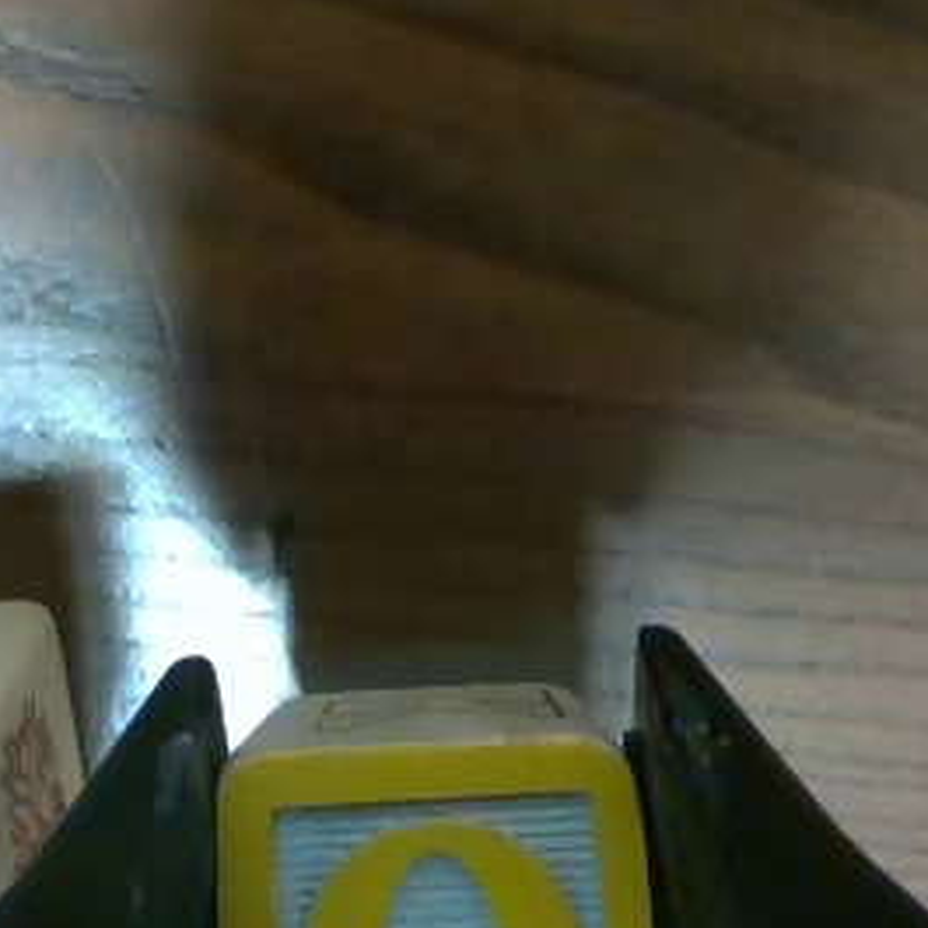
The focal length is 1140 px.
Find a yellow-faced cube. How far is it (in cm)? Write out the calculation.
Location: (432, 845)
Edge pixels: (222, 828), (639, 828)
Apparent size = 639 - 222 = 417 px
Actual size: about 3.0 cm
Distance from the camera = focal length * actual size / apparent size = 1140 * 3.0 / 417 = 8.2 cm
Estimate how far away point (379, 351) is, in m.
0.105
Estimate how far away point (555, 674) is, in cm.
11.5
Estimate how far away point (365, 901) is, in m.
0.079
